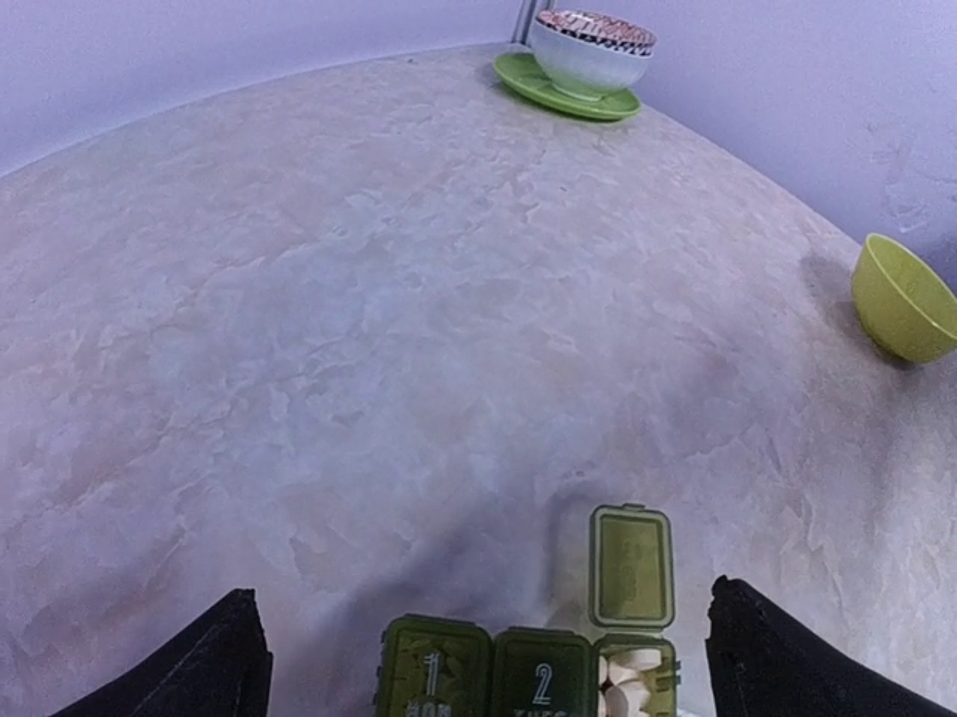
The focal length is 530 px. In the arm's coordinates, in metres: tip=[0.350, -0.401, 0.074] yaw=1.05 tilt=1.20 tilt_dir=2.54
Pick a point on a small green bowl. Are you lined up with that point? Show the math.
Small green bowl: at (905, 305)
Where the gripper would land if it went straight down: (456, 655)
Error right in the image ≈ 0.292 m
Error up in the image ≈ 0.178 m
Image right, in the arm's axes = (cos(yaw), sin(yaw)) = (cos(1.05), sin(1.05)) = (0.498, 0.867)
Image up, in the arm's axes = (-sin(yaw), cos(yaw)) = (-0.867, 0.498)
Move = error right * image right + error up * image up = 0.292 * (0.498, 0.867) + 0.178 * (-0.867, 0.498) = (-0.009, 0.342) m
Target = tip + move = (0.350, -0.401) + (-0.009, 0.342) = (0.341, -0.059) m
Distance to move = sqrt((-0.009)^2 + 0.342^2) = 0.342 m
Lined up (within 0.02 m)? 0.342 >= 0.02, so no
